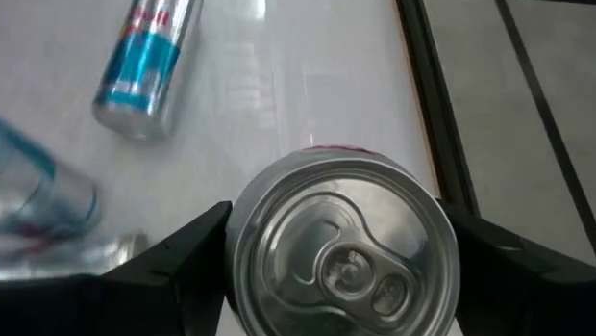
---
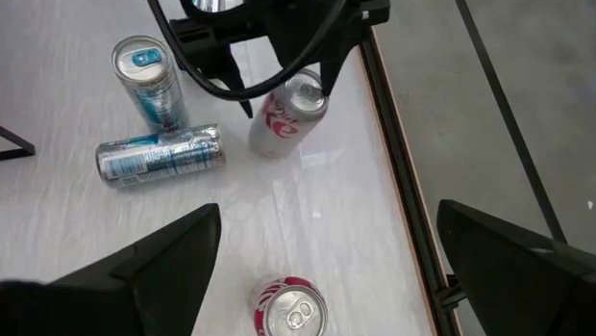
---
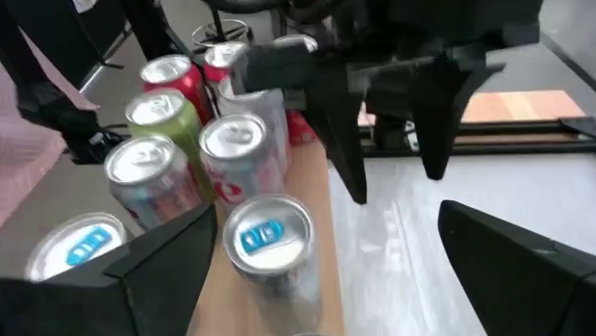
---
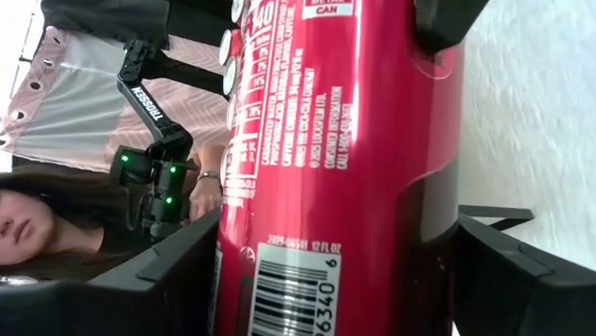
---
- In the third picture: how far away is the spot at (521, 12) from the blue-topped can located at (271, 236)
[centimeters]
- About 15.6 centimeters.
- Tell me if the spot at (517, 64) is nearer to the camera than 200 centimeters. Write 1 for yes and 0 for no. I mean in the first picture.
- 1
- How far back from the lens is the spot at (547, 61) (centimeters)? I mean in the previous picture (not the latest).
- About 210.4 centimeters.
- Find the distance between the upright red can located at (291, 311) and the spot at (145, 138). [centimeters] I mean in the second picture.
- About 24.5 centimeters.
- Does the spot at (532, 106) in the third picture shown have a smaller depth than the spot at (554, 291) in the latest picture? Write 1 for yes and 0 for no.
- 0
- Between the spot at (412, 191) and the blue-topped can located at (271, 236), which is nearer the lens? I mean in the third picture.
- The blue-topped can located at (271, 236).
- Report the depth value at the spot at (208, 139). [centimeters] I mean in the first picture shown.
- About 26.1 centimeters.
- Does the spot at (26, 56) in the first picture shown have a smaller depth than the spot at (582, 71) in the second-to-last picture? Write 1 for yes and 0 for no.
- 1
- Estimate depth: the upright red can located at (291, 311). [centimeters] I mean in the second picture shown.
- About 26.0 centimeters.
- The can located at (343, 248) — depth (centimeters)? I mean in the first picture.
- About 8.0 centimeters.
